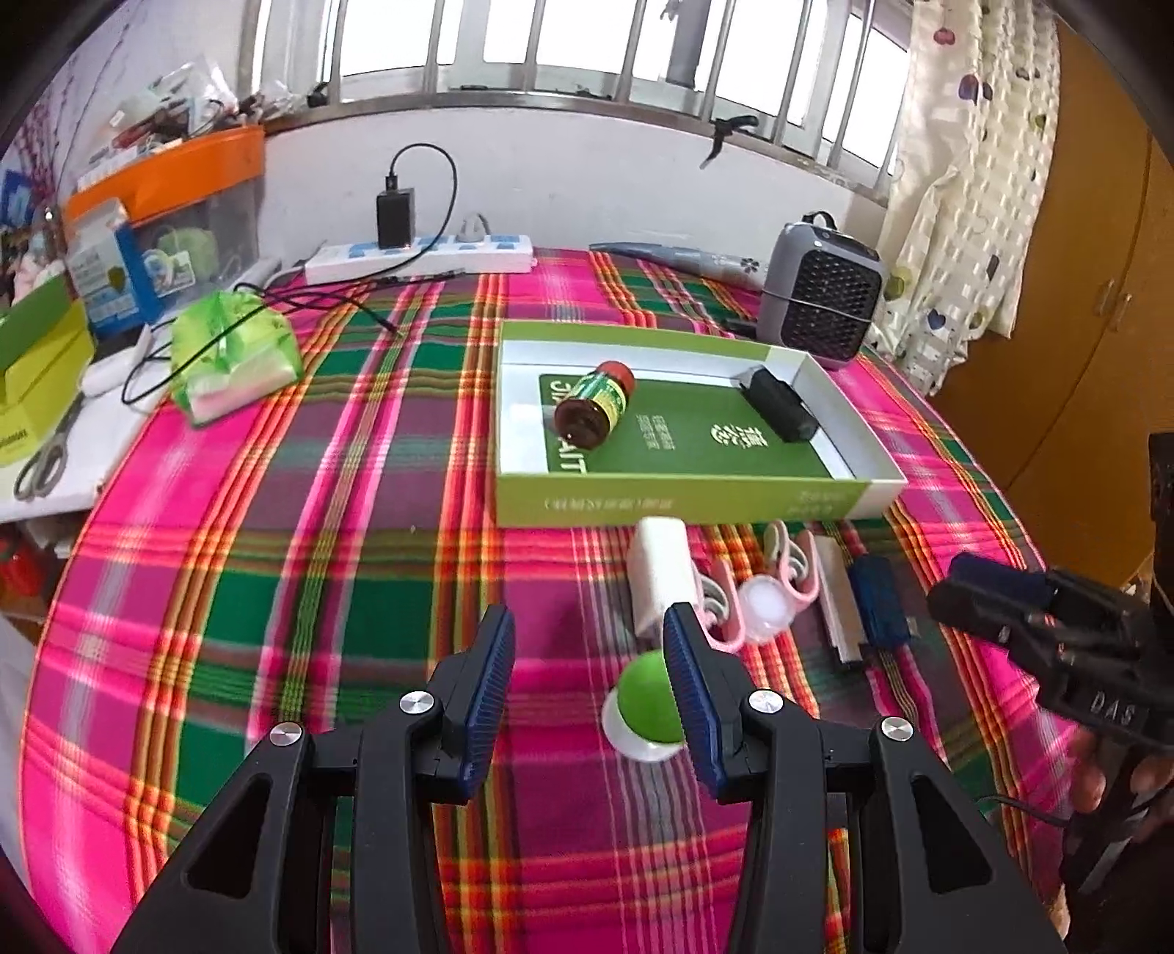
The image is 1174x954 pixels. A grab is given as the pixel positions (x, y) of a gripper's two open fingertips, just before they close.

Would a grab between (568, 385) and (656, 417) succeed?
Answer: Yes

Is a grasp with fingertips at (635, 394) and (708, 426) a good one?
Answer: No

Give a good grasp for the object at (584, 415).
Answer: [[547, 407], [643, 440]]

